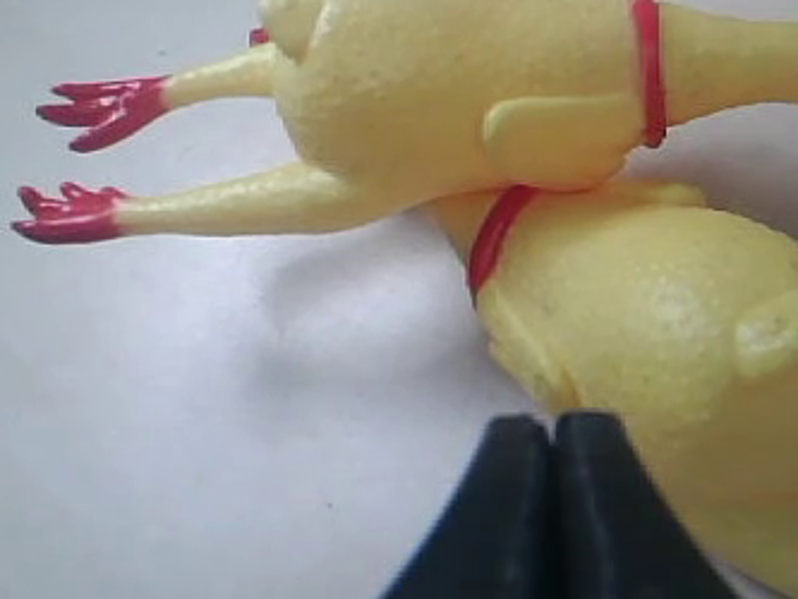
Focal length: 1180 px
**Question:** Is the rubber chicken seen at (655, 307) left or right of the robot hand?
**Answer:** right

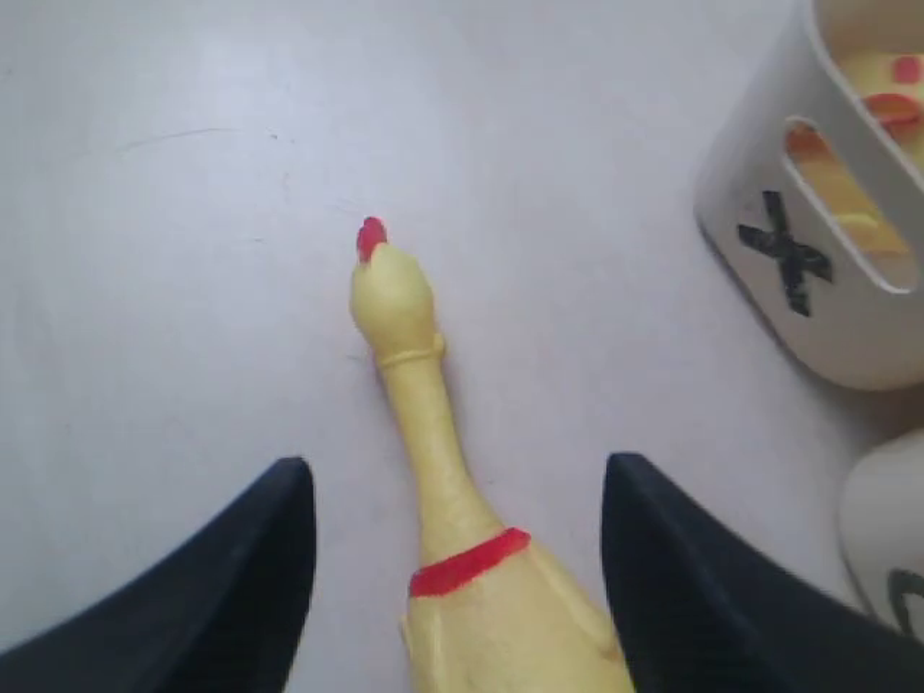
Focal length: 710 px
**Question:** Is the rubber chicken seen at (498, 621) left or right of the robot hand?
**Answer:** right

